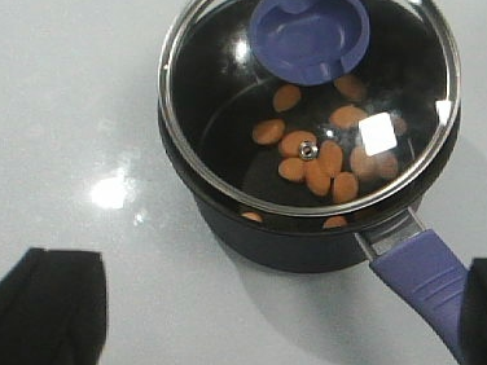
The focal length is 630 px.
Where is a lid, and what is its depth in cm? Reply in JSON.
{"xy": [311, 64], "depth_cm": 31.3}
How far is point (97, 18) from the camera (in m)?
0.508
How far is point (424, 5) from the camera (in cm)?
37.1
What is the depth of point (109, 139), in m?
0.454
